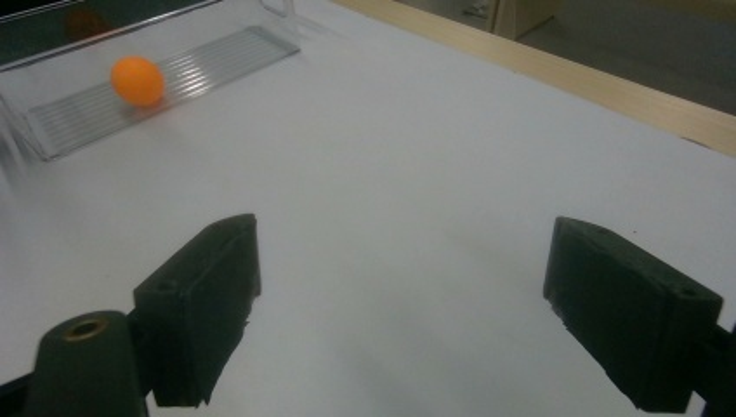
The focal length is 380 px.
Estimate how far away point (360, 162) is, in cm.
28.1
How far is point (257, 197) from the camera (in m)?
0.26
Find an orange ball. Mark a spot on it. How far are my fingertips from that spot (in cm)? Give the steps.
Where the fingertips would meet: pixel (397, 230), depth ≈ 11.2 cm
Orange ball: pixel (136, 77), depth ≈ 31.3 cm
Forward = object depth - fingertip depth = 31.3 - 11.2 = 20.1 cm
Right of the fingertips ≈ -20.2 cm
Down from the fingertips ≈ -11.6 cm
Total distance = sqrt(forward^2 + right^2 + down^2) = sqrt(20.1^2 + (-20.2)^2 + (-11.6)^2) = 30.8 cm
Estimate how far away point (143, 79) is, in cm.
31.6
